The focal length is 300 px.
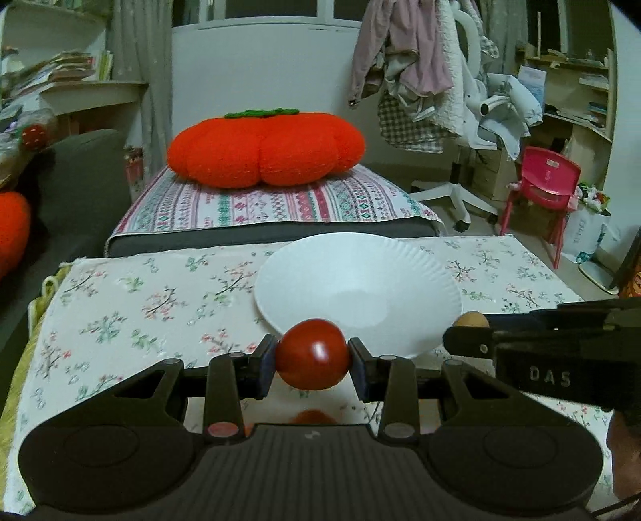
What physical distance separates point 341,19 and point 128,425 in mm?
2097

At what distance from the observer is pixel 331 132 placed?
0.442 metres

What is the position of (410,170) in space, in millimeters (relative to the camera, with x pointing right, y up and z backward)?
(680, 717, -1915)

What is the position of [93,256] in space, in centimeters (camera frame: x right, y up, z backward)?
(-36.0, 2.9, -39.7)

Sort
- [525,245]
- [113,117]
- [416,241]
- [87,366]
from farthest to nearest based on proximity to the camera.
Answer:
[113,117] → [525,245] → [416,241] → [87,366]

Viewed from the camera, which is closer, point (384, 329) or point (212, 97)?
point (384, 329)

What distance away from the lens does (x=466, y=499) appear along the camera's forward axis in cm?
3.6

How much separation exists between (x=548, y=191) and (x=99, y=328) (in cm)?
151.9

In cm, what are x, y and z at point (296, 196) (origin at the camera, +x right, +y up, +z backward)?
(-2.4, 12.2, -45.9)

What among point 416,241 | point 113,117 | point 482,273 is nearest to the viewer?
point 482,273

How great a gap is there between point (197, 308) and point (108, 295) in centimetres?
11.8

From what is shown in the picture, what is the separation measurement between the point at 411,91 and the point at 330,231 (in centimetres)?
79.9

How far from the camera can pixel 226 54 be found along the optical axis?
1.398m

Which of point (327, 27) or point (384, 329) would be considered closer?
point (384, 329)

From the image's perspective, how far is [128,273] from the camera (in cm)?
32.5

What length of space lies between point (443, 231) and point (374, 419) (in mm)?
403

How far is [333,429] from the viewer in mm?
61

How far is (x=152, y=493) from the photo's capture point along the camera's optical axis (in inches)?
1.46

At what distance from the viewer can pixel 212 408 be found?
6.9 cm

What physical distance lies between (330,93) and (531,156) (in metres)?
1.234

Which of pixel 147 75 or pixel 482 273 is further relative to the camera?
pixel 147 75

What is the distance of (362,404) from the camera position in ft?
0.731

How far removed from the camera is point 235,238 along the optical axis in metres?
0.417
